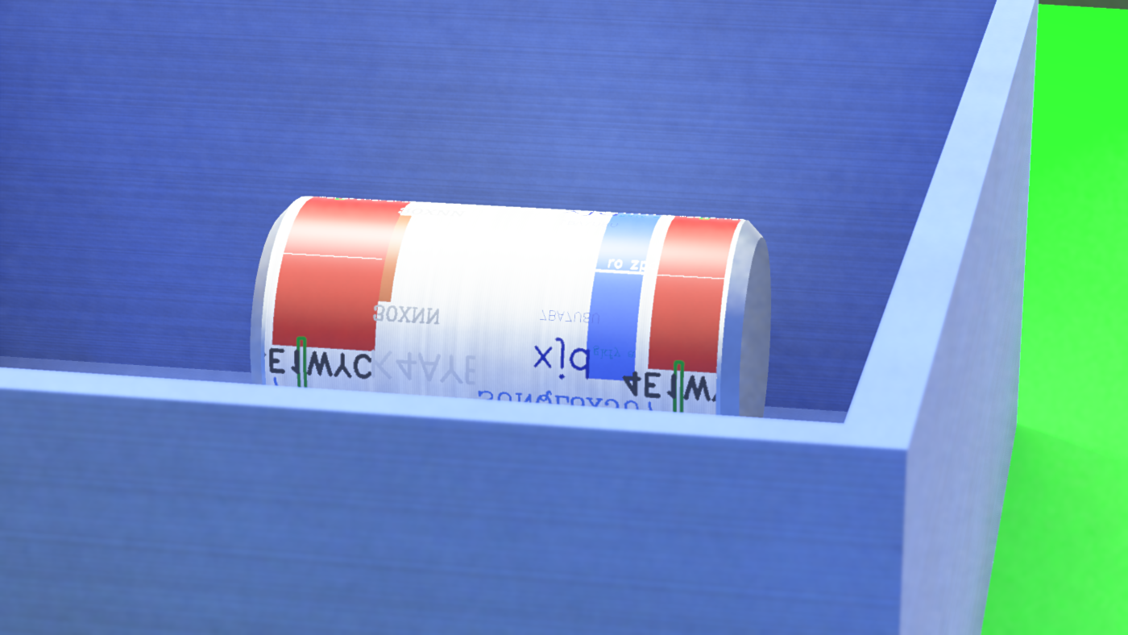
farther item, the spot at pixel (674, 144) vs the spot at pixel (292, 567): the spot at pixel (674, 144)
the can at (515, 305) camera range: 71 centimetres
the spot at pixel (1028, 290) z-depth: 93 centimetres
